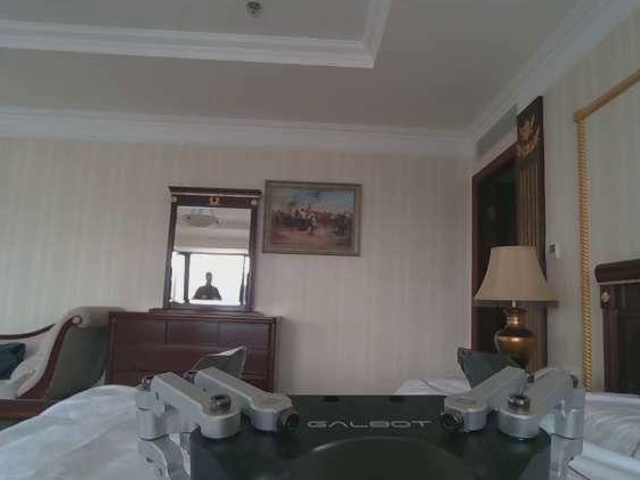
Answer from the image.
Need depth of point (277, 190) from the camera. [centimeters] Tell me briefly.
Along the camera's viewing axis, point (277, 190) is 373.1 cm out.
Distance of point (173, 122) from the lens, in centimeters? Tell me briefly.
The range from the camera to point (173, 122) is 372.7 cm.
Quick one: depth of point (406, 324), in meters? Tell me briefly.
In camera coordinates, point (406, 324) has a depth of 3.592 m.
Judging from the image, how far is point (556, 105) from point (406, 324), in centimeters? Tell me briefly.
Measured point to point, point (556, 105) and point (406, 324) are 192.0 cm apart.
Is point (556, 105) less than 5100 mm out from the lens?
yep
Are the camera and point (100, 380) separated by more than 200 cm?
yep
